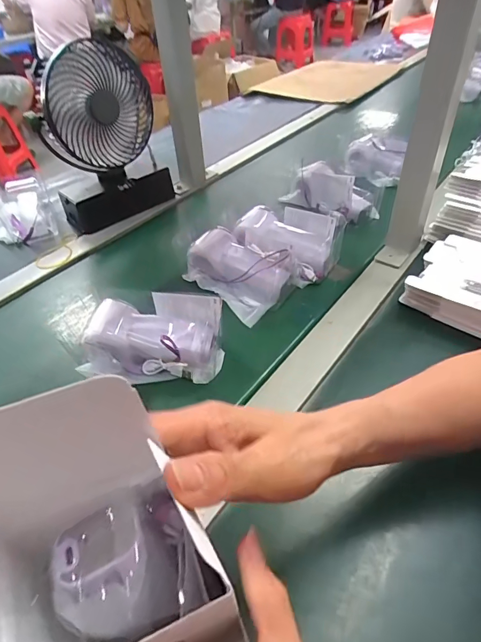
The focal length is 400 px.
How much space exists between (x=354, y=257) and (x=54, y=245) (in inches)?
21.42

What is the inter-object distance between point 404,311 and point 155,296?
320mm

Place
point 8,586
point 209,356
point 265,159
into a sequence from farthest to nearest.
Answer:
point 265,159
point 209,356
point 8,586

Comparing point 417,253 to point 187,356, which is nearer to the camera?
point 187,356

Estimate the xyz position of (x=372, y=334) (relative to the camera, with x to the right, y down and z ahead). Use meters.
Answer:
(0.165, 0.016, 0.501)

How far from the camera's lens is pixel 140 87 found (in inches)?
27.41

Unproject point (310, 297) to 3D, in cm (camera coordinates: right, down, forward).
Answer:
(9.7, -3.3, 55.8)

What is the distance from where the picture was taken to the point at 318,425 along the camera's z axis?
0.741ft

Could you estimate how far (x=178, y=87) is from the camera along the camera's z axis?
2.213ft

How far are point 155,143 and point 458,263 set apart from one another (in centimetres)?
99.6

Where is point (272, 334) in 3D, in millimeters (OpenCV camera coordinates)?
(42, 17, 519)

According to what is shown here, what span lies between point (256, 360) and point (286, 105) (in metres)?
0.983

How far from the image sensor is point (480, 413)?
0.290 metres

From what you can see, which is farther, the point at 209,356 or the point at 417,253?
the point at 417,253

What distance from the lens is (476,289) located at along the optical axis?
1.550 feet

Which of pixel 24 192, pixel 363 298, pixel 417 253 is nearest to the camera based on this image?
pixel 363 298

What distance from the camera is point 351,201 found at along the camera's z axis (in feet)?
2.200

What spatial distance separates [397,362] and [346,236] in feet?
0.942

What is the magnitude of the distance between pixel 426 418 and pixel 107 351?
1.119 ft

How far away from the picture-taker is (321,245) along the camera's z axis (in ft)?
1.894

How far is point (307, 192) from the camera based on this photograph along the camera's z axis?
0.724 m

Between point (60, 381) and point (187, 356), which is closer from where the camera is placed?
point (187, 356)

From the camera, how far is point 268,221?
607mm
